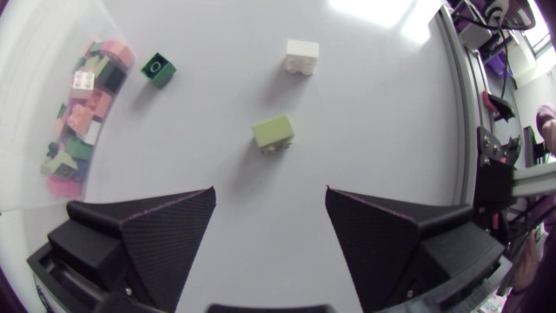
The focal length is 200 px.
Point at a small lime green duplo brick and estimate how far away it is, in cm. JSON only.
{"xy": [274, 133], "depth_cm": 15.9}
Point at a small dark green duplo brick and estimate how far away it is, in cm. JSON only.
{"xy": [157, 68], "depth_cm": 19.5}
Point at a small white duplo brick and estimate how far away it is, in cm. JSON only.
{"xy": [301, 56], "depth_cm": 17.5}
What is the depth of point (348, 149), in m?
0.187
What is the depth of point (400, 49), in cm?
21.2
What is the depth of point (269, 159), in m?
0.186
